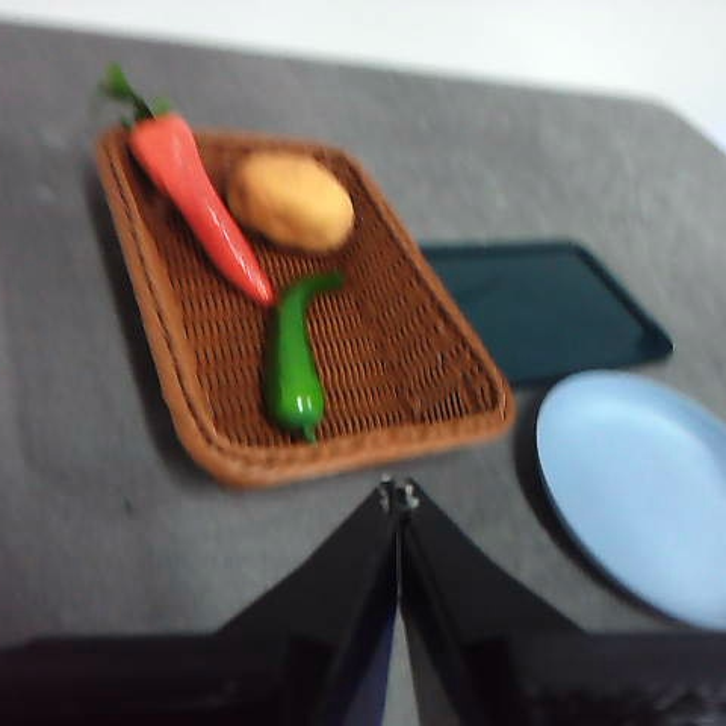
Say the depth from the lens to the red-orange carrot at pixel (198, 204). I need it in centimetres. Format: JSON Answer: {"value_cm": 43.6}
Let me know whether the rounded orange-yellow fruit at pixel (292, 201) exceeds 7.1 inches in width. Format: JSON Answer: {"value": false}
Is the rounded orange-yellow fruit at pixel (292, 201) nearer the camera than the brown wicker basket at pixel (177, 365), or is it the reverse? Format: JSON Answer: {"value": "brown wicker basket"}
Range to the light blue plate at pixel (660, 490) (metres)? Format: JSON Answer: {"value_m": 0.487}
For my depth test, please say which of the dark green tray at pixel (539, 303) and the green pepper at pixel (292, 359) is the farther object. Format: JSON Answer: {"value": "dark green tray"}
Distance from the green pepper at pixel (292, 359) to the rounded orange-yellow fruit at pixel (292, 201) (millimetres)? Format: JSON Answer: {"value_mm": 127}
